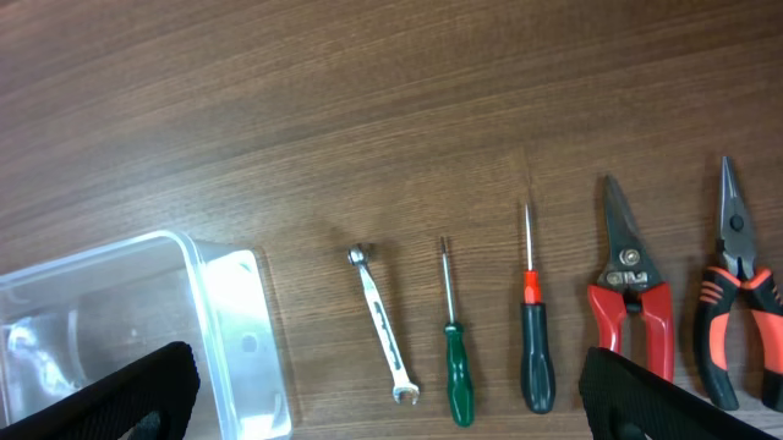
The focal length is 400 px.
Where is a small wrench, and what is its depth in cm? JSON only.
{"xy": [406, 386], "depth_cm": 30.0}
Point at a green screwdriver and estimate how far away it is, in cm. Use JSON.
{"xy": [460, 384], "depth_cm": 28.3}
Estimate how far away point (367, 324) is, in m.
0.32
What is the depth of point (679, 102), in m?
0.28
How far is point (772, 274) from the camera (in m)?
0.26
